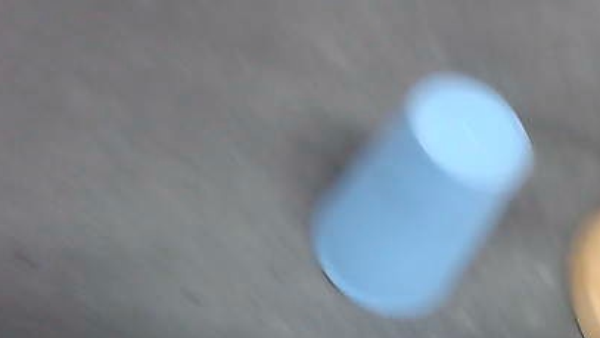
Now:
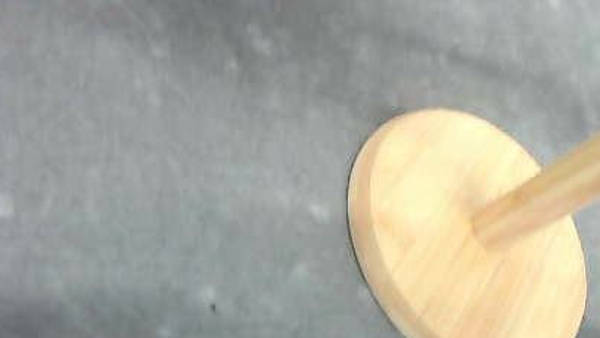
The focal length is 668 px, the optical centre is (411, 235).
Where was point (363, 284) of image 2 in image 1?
[579, 334]
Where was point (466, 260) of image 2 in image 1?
out of view
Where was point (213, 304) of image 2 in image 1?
[473, 332]
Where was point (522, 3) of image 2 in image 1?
out of view
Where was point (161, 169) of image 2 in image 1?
hidden
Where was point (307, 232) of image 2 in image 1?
[539, 291]
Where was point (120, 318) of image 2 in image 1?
[417, 332]
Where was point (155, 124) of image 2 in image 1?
hidden
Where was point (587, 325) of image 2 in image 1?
out of view
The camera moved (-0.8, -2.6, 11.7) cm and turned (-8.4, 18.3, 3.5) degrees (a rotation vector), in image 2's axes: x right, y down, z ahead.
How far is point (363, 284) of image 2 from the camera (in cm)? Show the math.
In image 1: (579, 334)
Lens distortion: small
Without the rotation = (579, 334) rotated by (8.4, -18.3, -3.5) degrees = (364, 230)
Disparity in y = 230 - 284 = -54 px
Pixels from centre = 230 - 235 = -5 px
Depth = (focal length * move down - pixels from centre * move ahead) / disparity = (668 * (-2.6) - (-5) * 11.7) / (-54) = (-1736.8 - (-58.5)) / (-54) = -1678.3 / (-54) = 31.1 cm
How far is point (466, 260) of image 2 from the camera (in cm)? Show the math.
In image 1: out of view, so can't triangulate
Estimated depth: about 33.6 cm
